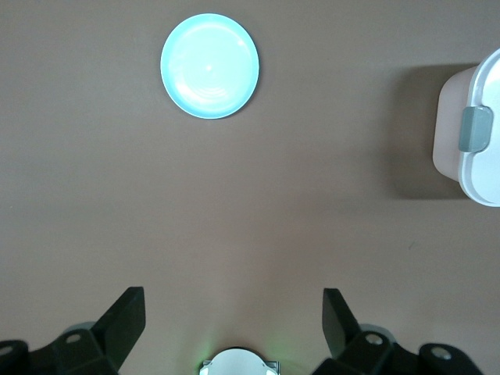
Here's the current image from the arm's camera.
Can you tell how far the blue plate at (208, 66) is from the camera? (Unit: centimetres) Roughly is fine. Answer in a sentence.
Measured from the camera, the blue plate at (208, 66) is 57 cm away.
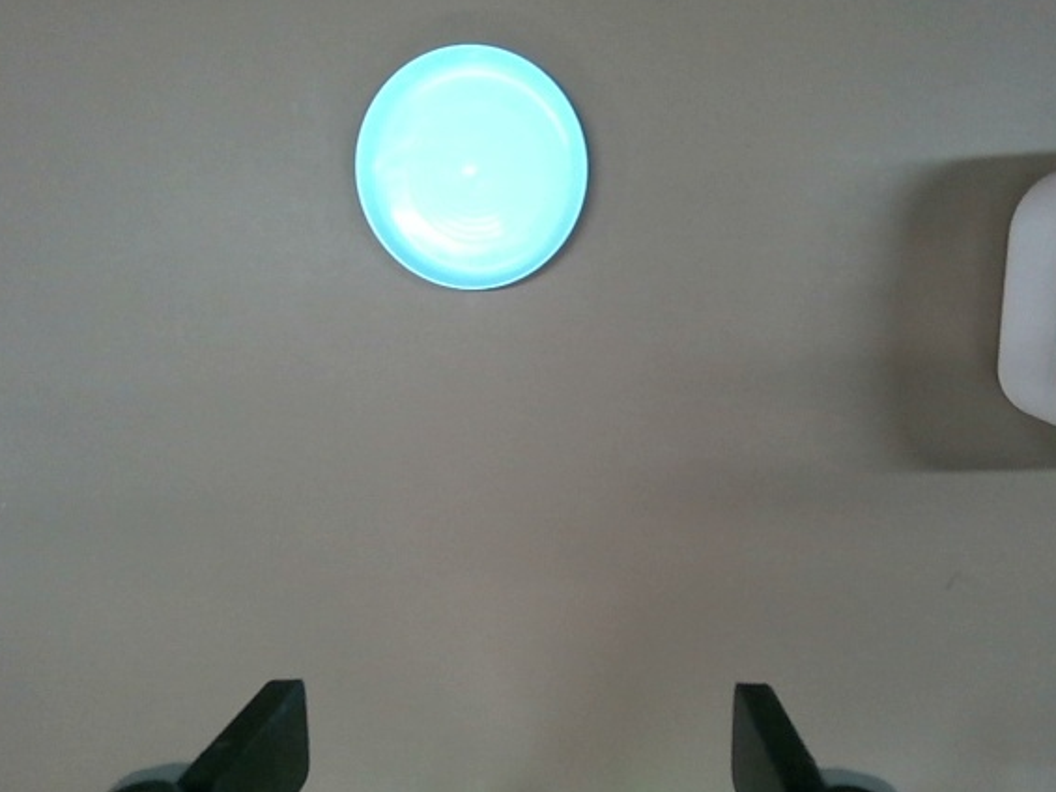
Can you tell how far the blue plate at (470, 152) is from the camera? (Unit: centimetres) Roughly is fine. Answer in a sentence.
Measured from the camera, the blue plate at (470, 152) is 58 cm away.
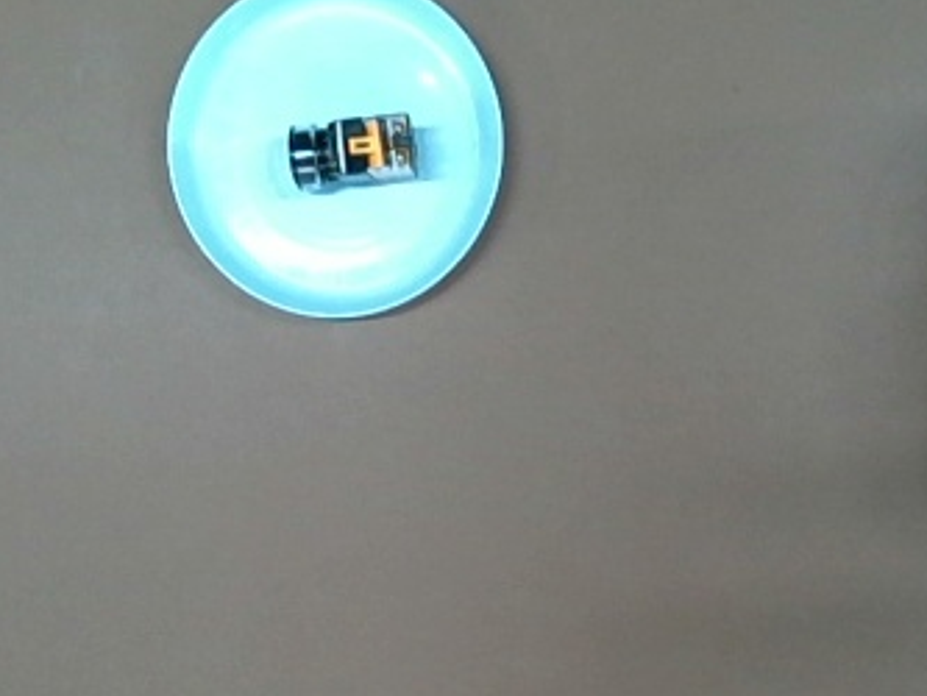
Can you tell how far the component at (341, 151) is from the camera? (Unit: centimetres) Roughly is fine. Answer in a sentence.
Measured from the camera, the component at (341, 151) is 57 cm away.
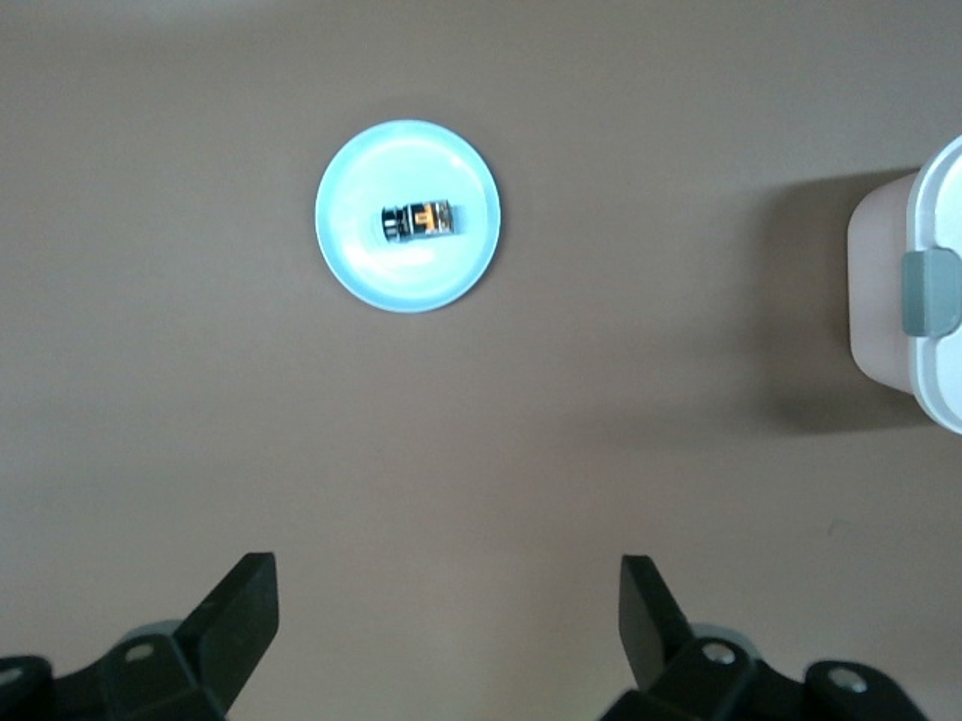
Can you tell how far the blue plate at (399, 164) is from the camera? (Unit: centimetres) Roughly is fine. Answer in a sentence.
Measured from the camera, the blue plate at (399, 164) is 58 cm away.
